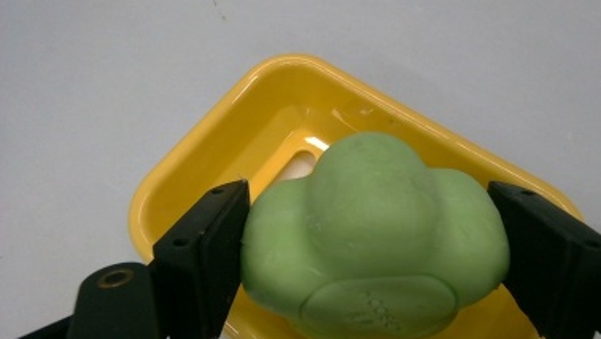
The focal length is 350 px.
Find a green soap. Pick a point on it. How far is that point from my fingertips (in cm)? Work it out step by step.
Where the fingertips would meet: pixel (363, 211), depth ~ 11.2 cm
Green soap: pixel (374, 239), depth ~ 6.3 cm
Ahead = object depth - fingertip depth = 6.3 - 11.2 = -4.9 cm
Right of the fingertips ~ -0.2 cm
Down from the fingertips ~ 0.2 cm
Total distance = sqrt(ahead**2 + right**2 + down**2) = sqrt((-4.9)**2 + (-0.2)**2 + 0.2**2) = 4.9 cm
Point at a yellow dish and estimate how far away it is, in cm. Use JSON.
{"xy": [197, 171], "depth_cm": 12.7}
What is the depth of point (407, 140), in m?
0.123
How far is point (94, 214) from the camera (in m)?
0.152
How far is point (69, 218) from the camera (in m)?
0.152
